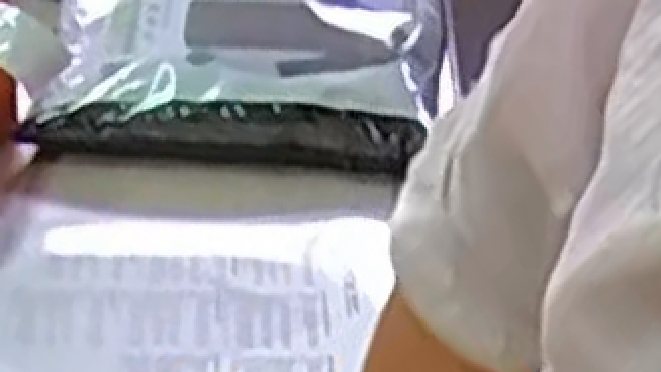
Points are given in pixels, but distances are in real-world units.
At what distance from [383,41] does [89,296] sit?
355 millimetres

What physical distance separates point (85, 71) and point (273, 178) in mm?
168

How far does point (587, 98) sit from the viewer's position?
353 mm

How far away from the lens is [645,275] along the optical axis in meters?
0.252

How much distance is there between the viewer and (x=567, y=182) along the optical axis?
0.370 meters

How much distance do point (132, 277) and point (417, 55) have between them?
33.6 centimetres

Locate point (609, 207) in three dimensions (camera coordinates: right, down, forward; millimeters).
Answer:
(50, 4, 264)

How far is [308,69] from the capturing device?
1.039 m

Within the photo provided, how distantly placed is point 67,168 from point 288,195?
15.0 cm

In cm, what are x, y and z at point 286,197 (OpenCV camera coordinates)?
(-2.9, 0.7, 96.1)

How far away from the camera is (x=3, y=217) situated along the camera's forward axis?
0.929 m

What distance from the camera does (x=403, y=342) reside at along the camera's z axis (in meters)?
0.457

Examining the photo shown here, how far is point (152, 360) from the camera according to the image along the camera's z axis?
2.590 feet

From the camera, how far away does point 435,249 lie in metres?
0.437

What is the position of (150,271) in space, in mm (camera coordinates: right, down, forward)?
(-111, 53, 902)

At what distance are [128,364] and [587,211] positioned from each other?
55.3 cm

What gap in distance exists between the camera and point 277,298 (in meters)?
0.847
